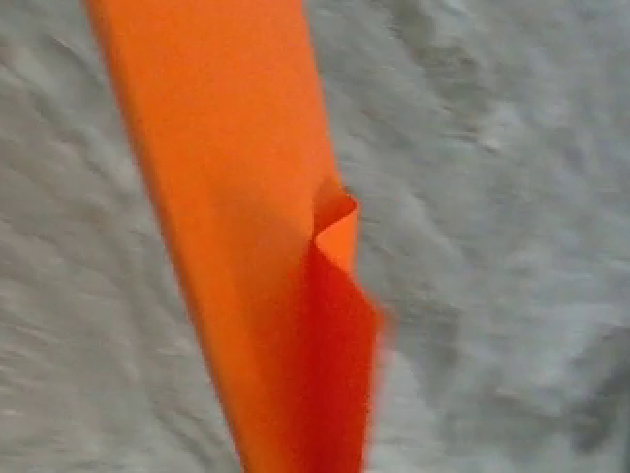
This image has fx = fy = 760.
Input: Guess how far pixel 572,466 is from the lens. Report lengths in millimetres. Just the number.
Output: 490
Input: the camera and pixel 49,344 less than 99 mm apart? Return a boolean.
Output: false
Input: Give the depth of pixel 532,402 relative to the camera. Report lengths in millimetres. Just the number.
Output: 441
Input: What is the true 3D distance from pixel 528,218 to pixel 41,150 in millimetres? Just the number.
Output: 300
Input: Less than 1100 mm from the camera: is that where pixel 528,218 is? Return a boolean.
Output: true
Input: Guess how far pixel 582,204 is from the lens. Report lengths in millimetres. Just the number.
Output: 496
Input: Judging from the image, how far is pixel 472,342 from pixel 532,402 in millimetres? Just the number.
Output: 82
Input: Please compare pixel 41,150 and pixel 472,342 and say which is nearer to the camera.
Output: pixel 41,150
